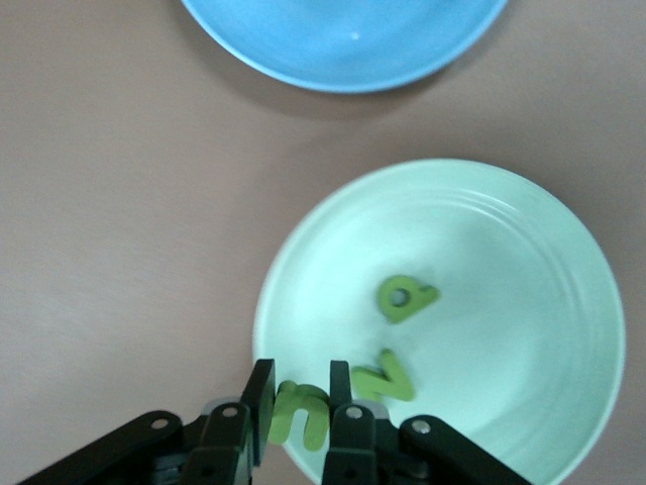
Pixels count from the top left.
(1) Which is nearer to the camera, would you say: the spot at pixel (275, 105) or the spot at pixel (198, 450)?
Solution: the spot at pixel (198, 450)
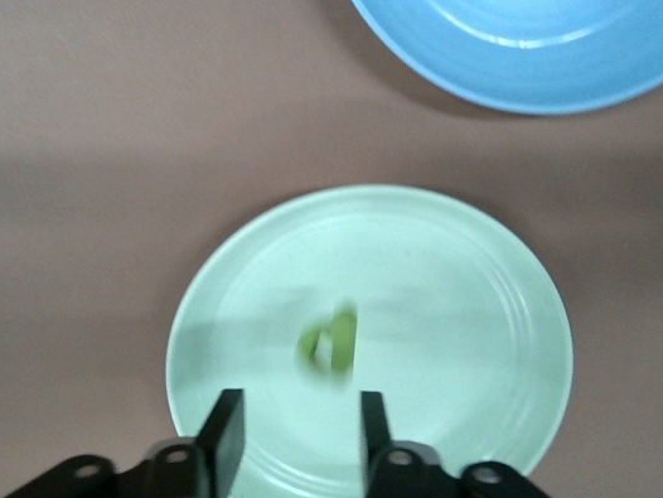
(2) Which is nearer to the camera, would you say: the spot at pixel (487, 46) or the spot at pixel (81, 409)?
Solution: the spot at pixel (487, 46)
